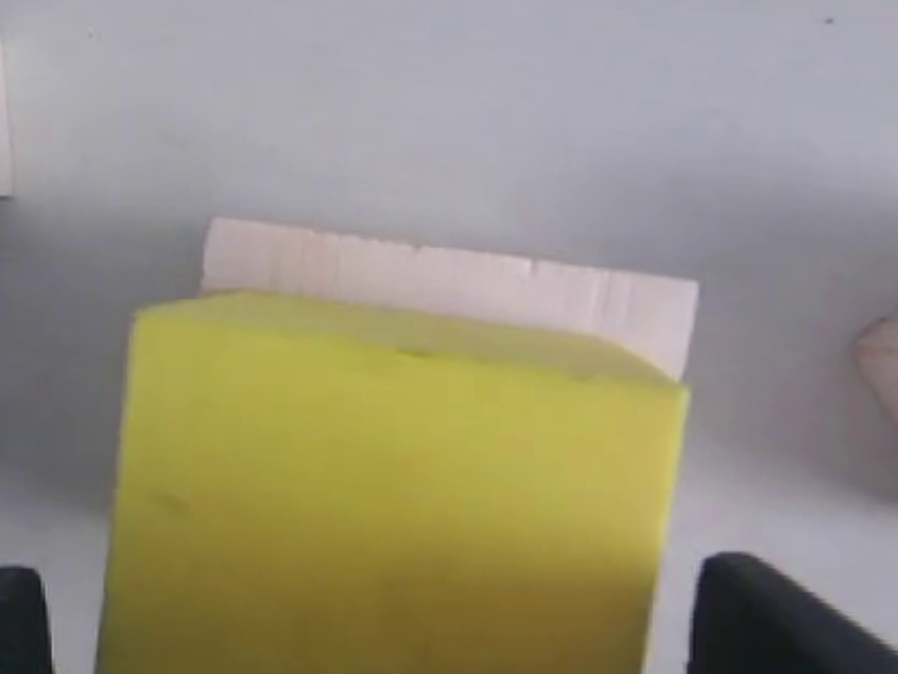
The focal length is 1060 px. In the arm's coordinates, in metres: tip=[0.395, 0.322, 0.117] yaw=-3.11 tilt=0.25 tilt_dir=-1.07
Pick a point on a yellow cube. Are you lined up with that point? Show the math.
Yellow cube: at (388, 515)
Spot straight below the gripper: (371, 643)
Error right in the image ≈ 0.002 m
Error up in the image ≈ 0.017 m
Image right, in the arm's axes = (cos(yaw), sin(yaw)) = (cos(-3.11), sin(-3.11)) = (-1.000, -0.032)
Image up, in the arm's axes = (-sin(yaw), cos(yaw)) = (0.032, -1.000)
Move = error right × image right + error up × image up = 0.002 × (-1.000, -0.032) + 0.017 × (0.032, -1.000) = (-0.001, -0.017) m
Target = tip + move = (0.395, 0.322) + (-0.001, -0.017) = (0.394, 0.305) m
Distance to move = √((-0.001)² + (-0.017)²) = 0.017 m
Lined up (within 0.02 m)? 0.017 < 0.02, so yes
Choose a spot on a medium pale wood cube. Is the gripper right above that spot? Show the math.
Medium pale wood cube: at (636, 311)
Spot straight below the gripper: (371, 643)
Error right in the image ≈ 0.036 m
Error up in the image ≈ 0.033 m
Image right, in the arm's axes = (cos(yaw), sin(yaw)) = (cos(-3.11), sin(-3.11)) = (-1.000, -0.032)
Image up, in the arm's axes = (-sin(yaw), cos(yaw)) = (0.032, -1.000)
Move = error right × image right + error up × image up = 0.036 × (-1.000, -0.032) + 0.033 × (0.032, -1.000) = (-0.035, -0.034) m
Target = tip + move = (0.395, 0.322) + (-0.035, -0.034) = (0.360, 0.288) m
Distance to move = √((-0.035)² + (-0.034)²) = 0.049 m
Lined up (within 0.02 m)? 0.049 ≥ 0.02, so no
